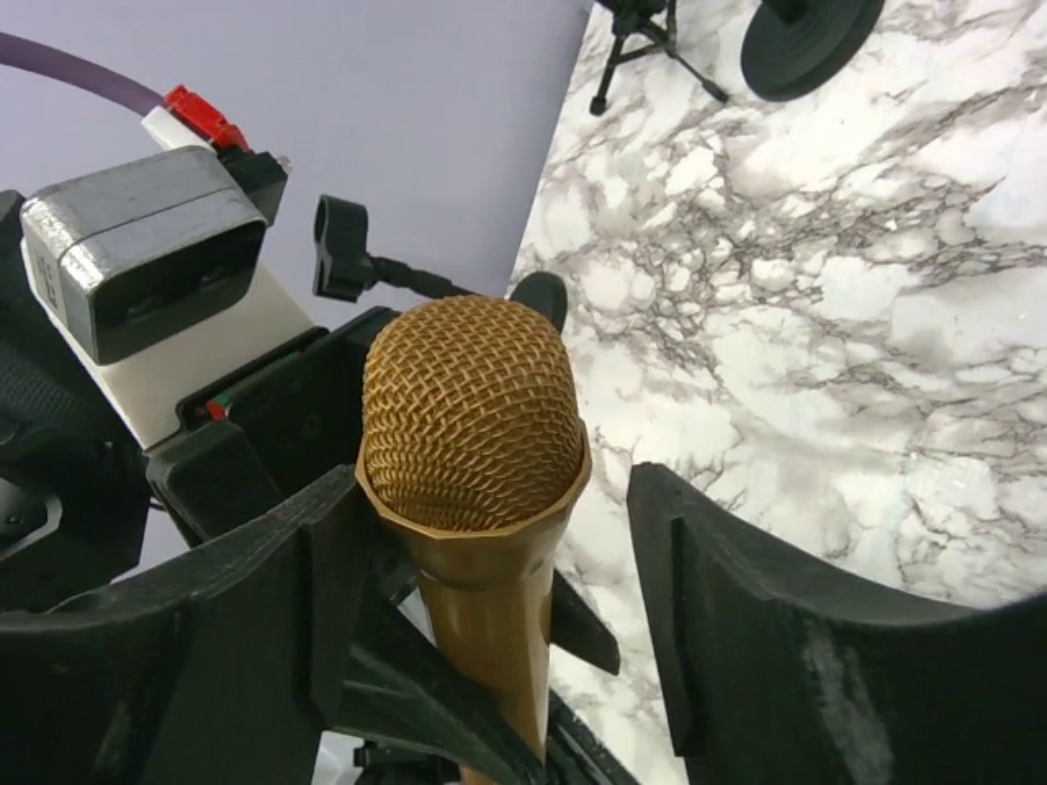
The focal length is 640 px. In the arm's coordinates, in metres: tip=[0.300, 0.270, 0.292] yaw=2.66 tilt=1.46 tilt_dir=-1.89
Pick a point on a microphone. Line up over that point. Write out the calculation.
Microphone: at (475, 465)
Going straight down, the gripper lands at: (1014, 603)
Gap right in the image: about 0.024 m (measured in the arm's xy plane; from this camera angle, the point appears left of the landing spot)
Gap up in the image: about -0.010 m (measured in the arm's xy plane; from this camera angle, the point appears above the landing spot)
Image right, in the arm's axes = (cos(yaw), sin(yaw)) = (cos(2.66), sin(2.66)) = (-0.886, 0.463)
Image up, in the arm's axes = (-sin(yaw), cos(yaw)) = (-0.463, -0.886)
Move = gap right * image right + gap up * image up = 0.024 * (-0.886, 0.463) + (-0.010) * (-0.463, -0.886) = (-0.017, 0.020) m
Target = tip + move = (0.300, 0.270) + (-0.017, 0.020) = (0.283, 0.290) m
Distance to move = sqrt((-0.017)^2 + 0.020^2) = 0.026 m
Lined up already (within 0.02 m)? 0.026 >= 0.02, so no
